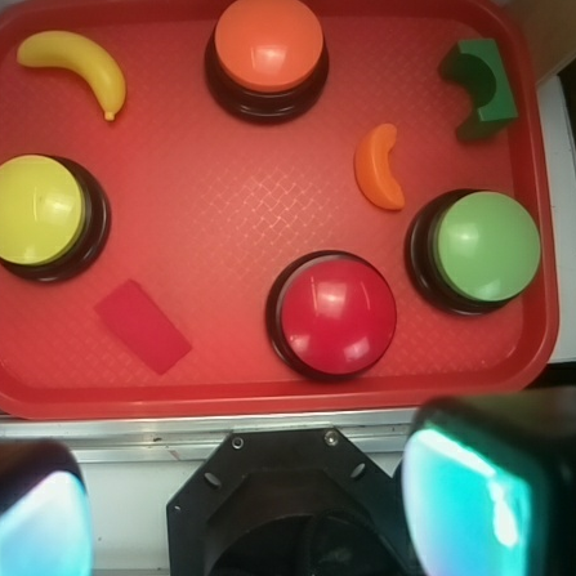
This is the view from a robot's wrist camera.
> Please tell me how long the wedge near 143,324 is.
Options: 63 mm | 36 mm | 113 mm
63 mm
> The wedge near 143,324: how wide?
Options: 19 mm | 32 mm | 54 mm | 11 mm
32 mm
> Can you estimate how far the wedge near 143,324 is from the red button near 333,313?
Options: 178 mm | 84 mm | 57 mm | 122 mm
122 mm
